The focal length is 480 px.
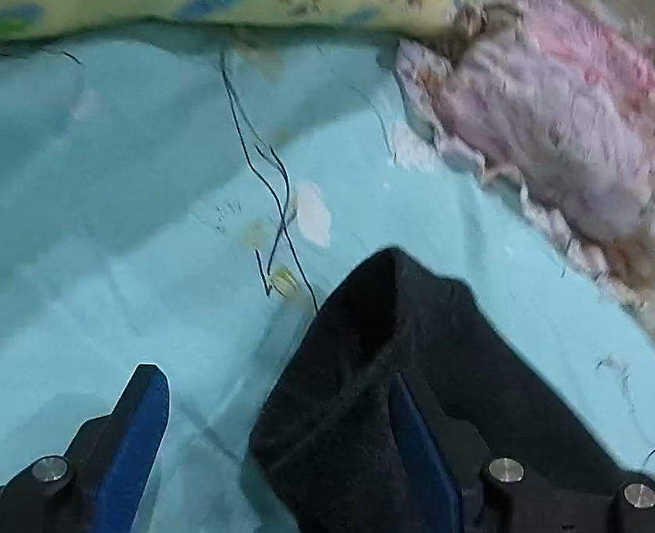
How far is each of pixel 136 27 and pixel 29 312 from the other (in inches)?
6.20

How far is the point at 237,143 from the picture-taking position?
0.237 m

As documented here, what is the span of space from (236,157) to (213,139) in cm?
1.5

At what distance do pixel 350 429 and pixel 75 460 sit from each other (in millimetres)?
87

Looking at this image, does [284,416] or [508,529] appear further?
[284,416]

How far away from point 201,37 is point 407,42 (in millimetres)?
226

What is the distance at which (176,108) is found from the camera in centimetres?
22.1

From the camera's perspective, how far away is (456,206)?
0.338m

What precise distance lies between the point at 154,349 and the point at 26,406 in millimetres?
51

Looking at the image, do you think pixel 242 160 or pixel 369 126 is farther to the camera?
pixel 369 126

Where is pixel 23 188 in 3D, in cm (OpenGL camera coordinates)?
(-10.9, 2.8, -14.7)

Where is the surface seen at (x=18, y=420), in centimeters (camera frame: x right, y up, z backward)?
(-8.8, -4.6, -11.3)

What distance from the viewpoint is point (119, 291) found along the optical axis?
160mm

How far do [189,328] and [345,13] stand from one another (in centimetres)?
24.0

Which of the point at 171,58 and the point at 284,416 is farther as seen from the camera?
the point at 171,58

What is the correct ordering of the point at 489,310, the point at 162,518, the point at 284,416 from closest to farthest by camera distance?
the point at 162,518
the point at 284,416
the point at 489,310

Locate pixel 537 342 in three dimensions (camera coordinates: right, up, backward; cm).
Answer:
(14.2, -5.2, -30.0)

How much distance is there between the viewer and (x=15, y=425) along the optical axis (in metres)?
0.111

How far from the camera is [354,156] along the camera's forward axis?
29.2 cm

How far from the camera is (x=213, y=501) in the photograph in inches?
5.35

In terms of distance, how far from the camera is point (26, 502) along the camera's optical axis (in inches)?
2.37

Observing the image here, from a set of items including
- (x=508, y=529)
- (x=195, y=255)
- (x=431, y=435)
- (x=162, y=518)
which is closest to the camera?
(x=508, y=529)

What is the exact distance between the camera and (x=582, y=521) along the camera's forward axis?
0.224 ft
